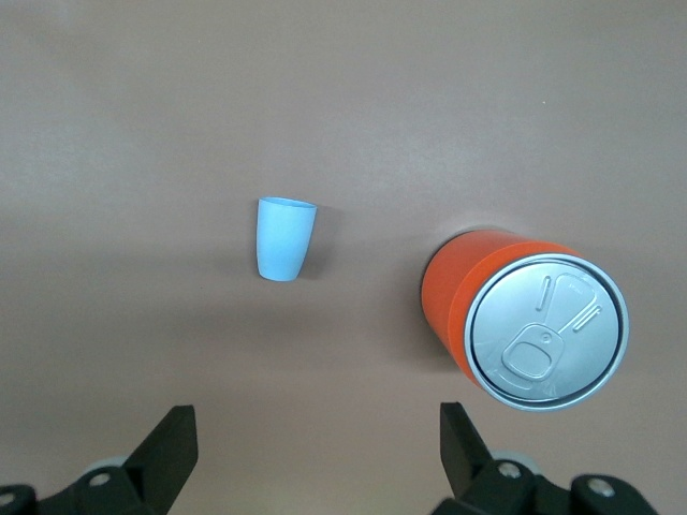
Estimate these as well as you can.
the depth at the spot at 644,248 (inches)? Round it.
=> Roughly 24 inches
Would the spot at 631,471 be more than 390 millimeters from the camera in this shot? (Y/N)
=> Y
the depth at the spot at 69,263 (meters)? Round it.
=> Roughly 0.62 meters
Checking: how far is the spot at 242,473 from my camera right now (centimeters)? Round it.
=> Roughly 67 centimeters
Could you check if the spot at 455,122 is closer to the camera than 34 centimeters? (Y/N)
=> N
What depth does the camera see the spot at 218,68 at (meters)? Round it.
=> Roughly 0.57 meters
